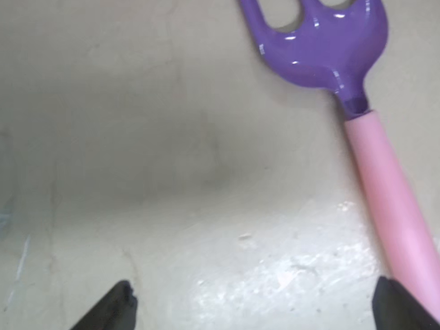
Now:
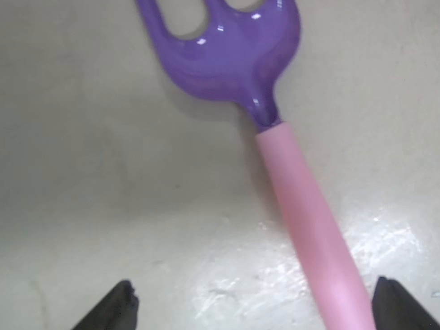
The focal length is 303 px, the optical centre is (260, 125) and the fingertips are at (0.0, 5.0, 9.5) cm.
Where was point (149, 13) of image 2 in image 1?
[249, 6]
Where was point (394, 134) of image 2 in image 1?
out of view
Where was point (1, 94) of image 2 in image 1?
[104, 75]
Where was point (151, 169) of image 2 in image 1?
[242, 150]
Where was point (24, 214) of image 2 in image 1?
[120, 189]
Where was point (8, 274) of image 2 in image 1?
[103, 245]
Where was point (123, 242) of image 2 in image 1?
[213, 218]
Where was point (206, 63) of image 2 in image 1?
[301, 54]
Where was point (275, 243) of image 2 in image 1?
[353, 223]
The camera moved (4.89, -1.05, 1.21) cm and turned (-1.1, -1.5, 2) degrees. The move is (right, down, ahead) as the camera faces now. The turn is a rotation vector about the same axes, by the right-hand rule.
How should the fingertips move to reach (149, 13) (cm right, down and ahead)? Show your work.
Match in image 1: (249, 6)
Lens distortion: small
With the camera's turn undone = (249, 6) rotated by (1.1, 1.5, -2) degrees = (253, 0)
Disparity in x = 253 − 149 = 104 px
Pixels from centre = 253 − 260 = -7 px
Depth = (focal length × move right − pixels from centre × move ahead) / disparity = (303 × 4.89 − (-7) × 1.21) / 104 = (1481.67 − (-8.47)) / 104 = 1490.14 / 104 = 14.3 cm
Right of the camera ≈ -5.2 cm
Down from the camera ≈ -5.0 cm
From the fingertips = (right, down, depth) − fingertips = (-5.2, -5.0, 14.3) − (0.0, 5.0, 9.5) = (-5.2, -10.0, 4.8) cm
Would closing now pinch that exact spot? no
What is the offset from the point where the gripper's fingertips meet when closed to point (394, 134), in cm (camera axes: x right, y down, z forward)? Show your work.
Match in image 1: out of view, so can't triangulate
Estimated depth ≈ 15.0 cm
Right of the camera = (x − centre x) × depth / focal length = (394 − 260) × 15.0 / 303 = 6.6 cm
Down from the camera = (y − centre y) × depth / focal length = (134 − 125) × 15.0 / 303 = 0.4 cm
From the fingertips = (right, down, depth) − fingertips = (6.6, 0.4, 15.0) − (0.0, 5.0, 9.5) = (6.6, -4.6, 5.5) cm
Would closing now pinch that exact spot? no
